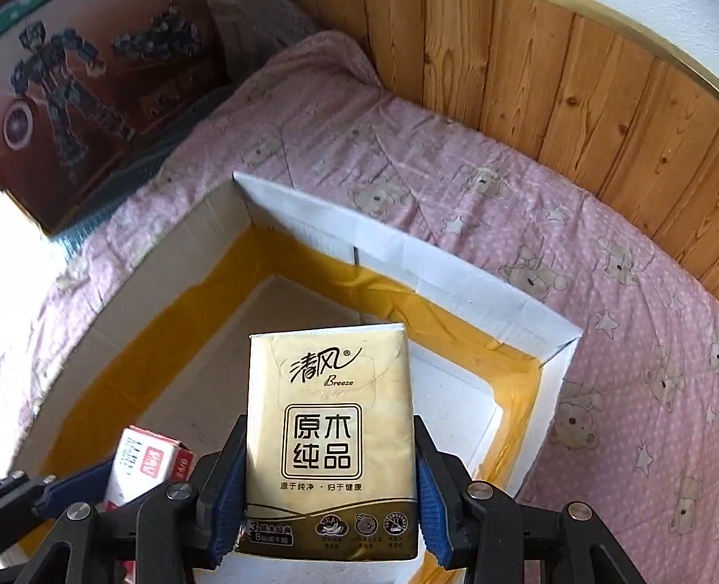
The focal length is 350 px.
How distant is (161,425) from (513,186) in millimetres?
424

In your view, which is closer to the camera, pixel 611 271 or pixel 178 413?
pixel 178 413

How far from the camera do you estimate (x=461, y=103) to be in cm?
41.5

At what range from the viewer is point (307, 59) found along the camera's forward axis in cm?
43.1

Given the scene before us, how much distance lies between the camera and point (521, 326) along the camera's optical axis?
0.166 meters

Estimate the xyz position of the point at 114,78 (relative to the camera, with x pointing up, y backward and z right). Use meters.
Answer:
(0.346, -0.367, -0.358)

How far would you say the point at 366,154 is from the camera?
39.6 cm

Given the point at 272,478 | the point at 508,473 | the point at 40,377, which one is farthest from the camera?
the point at 40,377

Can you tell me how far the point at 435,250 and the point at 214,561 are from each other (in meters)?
0.152

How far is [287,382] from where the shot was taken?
4.12 inches

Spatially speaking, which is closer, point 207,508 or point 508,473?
point 207,508

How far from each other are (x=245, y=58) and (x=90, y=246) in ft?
1.333

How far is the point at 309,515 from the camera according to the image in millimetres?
83

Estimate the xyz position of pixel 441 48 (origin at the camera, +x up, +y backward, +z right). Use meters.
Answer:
(0.315, -0.365, 0.111)

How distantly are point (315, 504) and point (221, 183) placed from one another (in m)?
0.188

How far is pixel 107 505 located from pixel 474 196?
0.395 metres

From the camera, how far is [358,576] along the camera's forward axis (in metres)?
0.180

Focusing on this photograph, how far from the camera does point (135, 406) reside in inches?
8.05

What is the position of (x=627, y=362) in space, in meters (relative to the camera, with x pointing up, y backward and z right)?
(-0.055, -0.250, 0.249)

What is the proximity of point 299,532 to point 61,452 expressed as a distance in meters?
0.188

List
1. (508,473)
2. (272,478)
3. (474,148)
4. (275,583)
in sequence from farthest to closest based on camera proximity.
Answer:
(474,148) > (275,583) > (508,473) > (272,478)

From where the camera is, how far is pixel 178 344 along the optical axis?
22.7cm

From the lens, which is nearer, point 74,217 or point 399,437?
point 399,437
